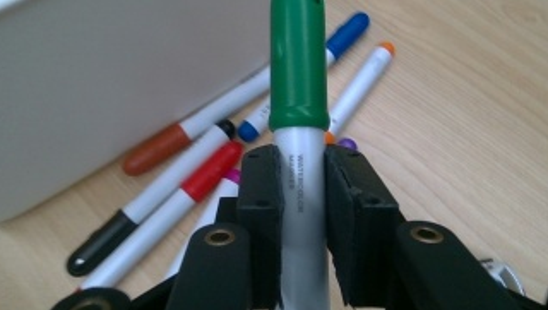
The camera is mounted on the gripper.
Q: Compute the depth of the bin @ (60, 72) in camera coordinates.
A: 16 cm
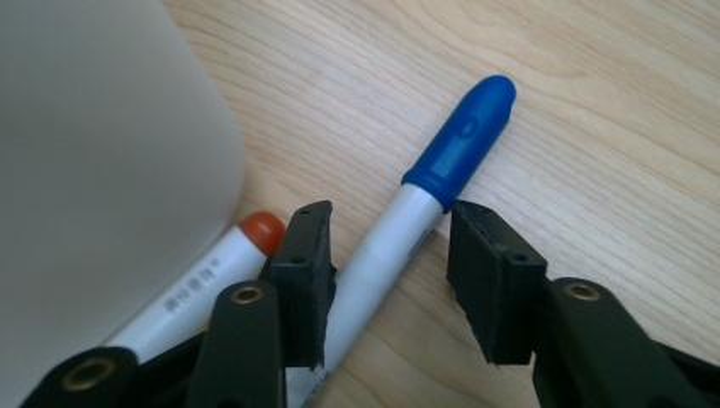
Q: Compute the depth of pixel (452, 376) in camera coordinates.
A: 10 cm
